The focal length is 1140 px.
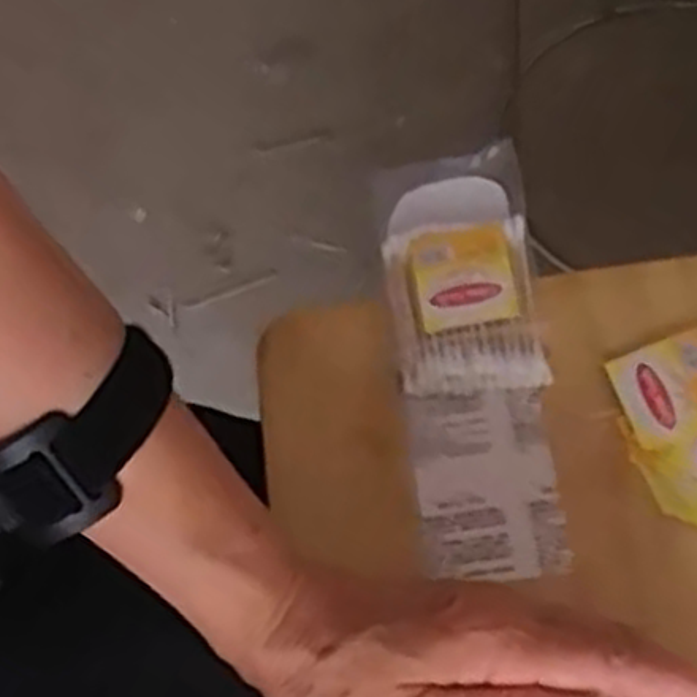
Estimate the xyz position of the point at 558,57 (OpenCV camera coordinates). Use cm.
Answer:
(21.7, -30.0, 117.0)

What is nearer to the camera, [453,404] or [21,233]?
[21,233]

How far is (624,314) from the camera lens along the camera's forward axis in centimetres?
46.4

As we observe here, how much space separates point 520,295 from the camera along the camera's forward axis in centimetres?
46.4

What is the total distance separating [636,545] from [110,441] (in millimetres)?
201

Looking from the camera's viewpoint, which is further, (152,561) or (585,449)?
(585,449)

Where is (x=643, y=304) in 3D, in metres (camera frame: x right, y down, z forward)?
(0.120, -0.018, 0.464)

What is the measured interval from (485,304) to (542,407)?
47 millimetres

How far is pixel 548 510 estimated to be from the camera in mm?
432

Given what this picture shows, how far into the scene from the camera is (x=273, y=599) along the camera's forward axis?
358 mm

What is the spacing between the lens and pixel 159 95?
118.3cm

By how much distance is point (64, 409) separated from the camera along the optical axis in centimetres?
34.0

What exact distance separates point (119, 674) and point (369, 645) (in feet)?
0.612

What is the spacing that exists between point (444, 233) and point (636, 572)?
0.156 m

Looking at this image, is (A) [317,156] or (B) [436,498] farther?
(A) [317,156]

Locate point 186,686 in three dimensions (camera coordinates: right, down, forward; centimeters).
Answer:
(-7.0, 14.6, 50.0)

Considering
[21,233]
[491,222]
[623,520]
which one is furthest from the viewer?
[491,222]

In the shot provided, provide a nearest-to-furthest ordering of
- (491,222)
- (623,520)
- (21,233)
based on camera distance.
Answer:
(21,233) < (623,520) < (491,222)

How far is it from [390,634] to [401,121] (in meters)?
0.853

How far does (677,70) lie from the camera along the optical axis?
1118mm

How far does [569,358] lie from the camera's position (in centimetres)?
45.9

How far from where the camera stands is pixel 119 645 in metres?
0.494

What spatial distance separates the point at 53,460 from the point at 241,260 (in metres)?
0.758
